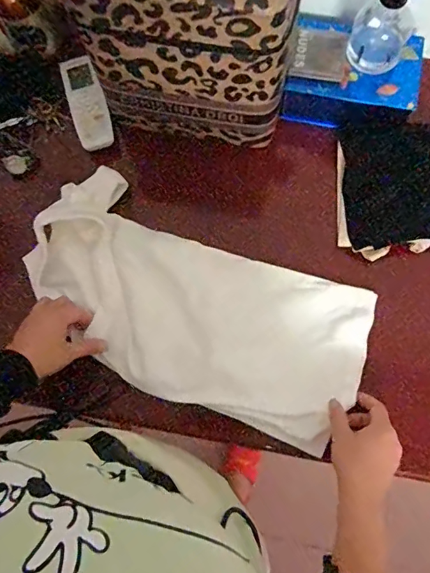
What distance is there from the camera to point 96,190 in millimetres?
617

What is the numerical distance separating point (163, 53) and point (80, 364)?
37.0 centimetres

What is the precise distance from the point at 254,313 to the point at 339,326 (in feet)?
0.35

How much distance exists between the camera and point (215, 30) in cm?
44.9

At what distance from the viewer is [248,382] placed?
55.5cm

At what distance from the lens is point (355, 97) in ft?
1.97

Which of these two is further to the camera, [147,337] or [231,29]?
[147,337]

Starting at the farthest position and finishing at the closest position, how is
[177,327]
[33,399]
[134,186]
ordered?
[134,186] → [177,327] → [33,399]

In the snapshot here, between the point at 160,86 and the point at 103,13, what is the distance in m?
0.11

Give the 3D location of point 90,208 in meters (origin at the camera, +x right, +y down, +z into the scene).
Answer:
(-0.167, -0.105, 0.605)

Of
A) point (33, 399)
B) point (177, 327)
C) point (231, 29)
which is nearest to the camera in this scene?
point (231, 29)

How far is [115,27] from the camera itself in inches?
18.51

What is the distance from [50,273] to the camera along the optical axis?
60.3 cm

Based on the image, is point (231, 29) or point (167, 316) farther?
point (167, 316)

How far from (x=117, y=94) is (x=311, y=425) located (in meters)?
0.48

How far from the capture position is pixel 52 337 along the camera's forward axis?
20.86 inches

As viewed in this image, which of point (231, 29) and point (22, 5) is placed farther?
point (22, 5)

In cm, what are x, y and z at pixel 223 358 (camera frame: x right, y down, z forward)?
(1.1, 8.9, 56.2)

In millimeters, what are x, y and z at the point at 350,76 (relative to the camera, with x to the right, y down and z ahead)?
(180, -278, 600)

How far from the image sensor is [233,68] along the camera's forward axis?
0.50 metres

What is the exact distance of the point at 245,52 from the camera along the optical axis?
47.2 centimetres

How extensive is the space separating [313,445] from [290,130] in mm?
418

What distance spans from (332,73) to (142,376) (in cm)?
45.9
